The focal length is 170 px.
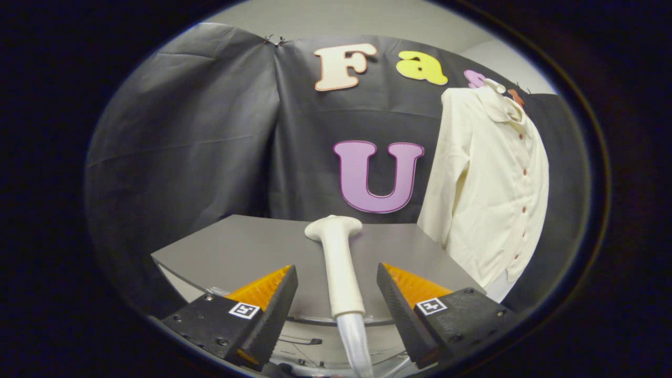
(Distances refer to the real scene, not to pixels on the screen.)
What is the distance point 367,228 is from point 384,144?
0.353 meters

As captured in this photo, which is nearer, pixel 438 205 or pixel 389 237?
pixel 438 205

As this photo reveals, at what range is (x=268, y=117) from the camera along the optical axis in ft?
1.622

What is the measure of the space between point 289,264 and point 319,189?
1.438ft

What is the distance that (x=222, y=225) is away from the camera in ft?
1.160

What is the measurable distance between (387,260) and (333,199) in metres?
0.433

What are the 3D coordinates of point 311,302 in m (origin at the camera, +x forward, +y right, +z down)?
(0.152, -0.032, 0.134)

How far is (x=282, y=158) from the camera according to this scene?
1.864 ft

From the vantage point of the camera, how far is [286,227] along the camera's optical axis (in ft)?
1.252

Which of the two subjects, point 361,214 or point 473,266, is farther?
point 361,214

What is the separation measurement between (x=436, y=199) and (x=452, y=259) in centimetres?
13.5

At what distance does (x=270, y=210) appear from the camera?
0.596m

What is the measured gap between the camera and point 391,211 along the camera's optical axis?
611 mm

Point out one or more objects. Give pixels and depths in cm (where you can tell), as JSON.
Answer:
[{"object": "table", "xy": [252, 251], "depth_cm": 25.6}, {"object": "clear hose", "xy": [355, 341]}, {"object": "steamer", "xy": [338, 262], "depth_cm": 18.8}, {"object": "shirt", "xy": [491, 183]}]

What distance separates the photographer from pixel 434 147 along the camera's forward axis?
53.4 cm

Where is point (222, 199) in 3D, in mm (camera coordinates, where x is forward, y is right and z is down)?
(408, -333, 10)

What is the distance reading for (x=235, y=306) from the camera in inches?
2.42

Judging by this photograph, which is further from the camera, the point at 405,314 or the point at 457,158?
the point at 457,158
